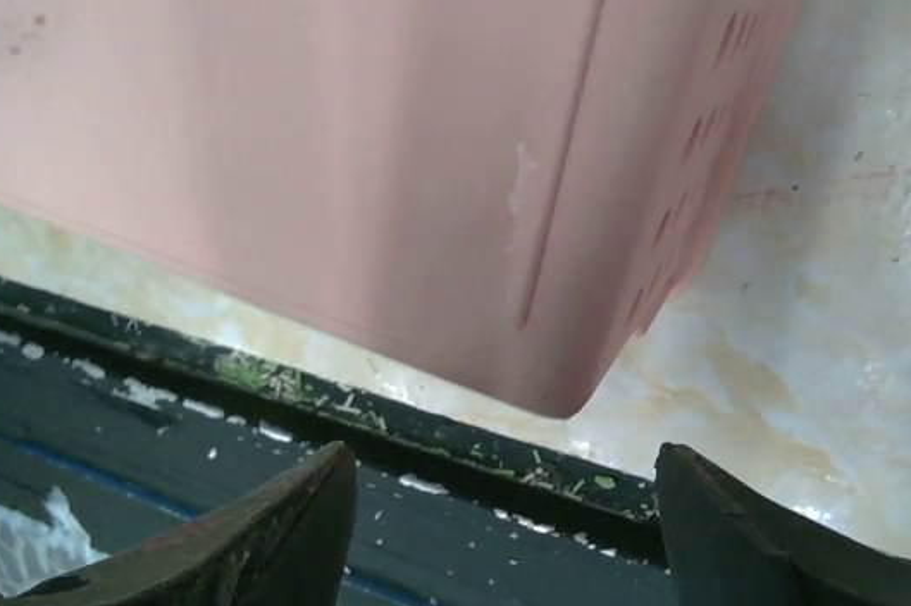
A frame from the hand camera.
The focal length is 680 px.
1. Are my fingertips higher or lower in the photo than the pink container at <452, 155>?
Lower.
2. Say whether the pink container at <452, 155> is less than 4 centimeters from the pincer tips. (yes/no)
No.
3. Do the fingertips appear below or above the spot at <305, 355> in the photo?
Below.
